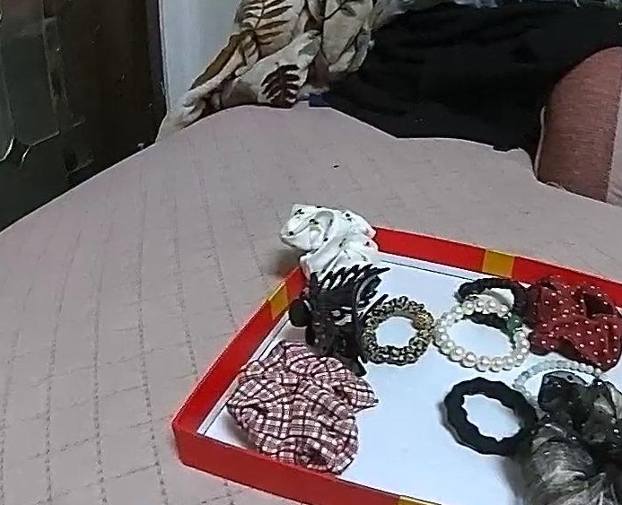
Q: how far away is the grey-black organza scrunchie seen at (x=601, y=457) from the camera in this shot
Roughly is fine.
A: ~221 millimetres
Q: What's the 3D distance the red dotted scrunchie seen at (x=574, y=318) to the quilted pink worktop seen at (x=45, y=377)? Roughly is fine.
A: ~372 millimetres
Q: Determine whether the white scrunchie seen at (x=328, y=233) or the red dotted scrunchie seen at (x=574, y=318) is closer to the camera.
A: the red dotted scrunchie
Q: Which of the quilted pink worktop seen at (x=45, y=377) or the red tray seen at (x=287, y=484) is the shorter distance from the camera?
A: the red tray
